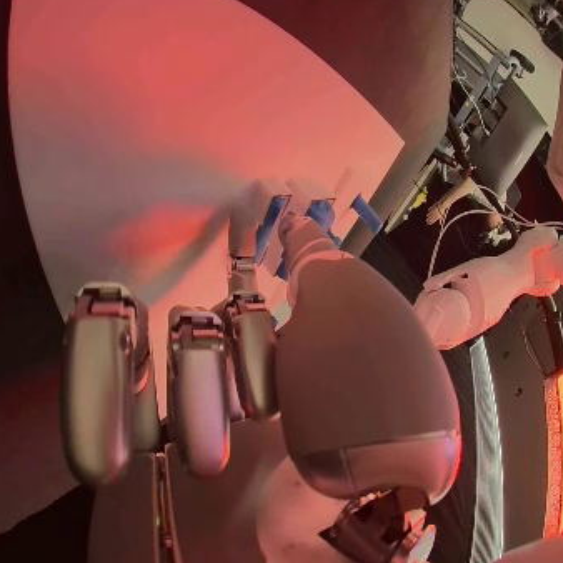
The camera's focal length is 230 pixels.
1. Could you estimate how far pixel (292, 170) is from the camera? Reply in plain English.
Pixel (292, 170) sits about 0.142 metres away.
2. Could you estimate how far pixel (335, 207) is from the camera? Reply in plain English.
About 0.224 metres.
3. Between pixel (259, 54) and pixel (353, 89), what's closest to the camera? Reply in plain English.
Pixel (259, 54) is in front.
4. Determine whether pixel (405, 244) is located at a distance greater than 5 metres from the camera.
No
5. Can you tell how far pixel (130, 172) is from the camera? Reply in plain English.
Maybe 0.068 metres.
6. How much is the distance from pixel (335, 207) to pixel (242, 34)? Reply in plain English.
About 0.177 metres, straight-line.
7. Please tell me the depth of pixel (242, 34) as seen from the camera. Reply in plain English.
Looks like 0.062 metres.
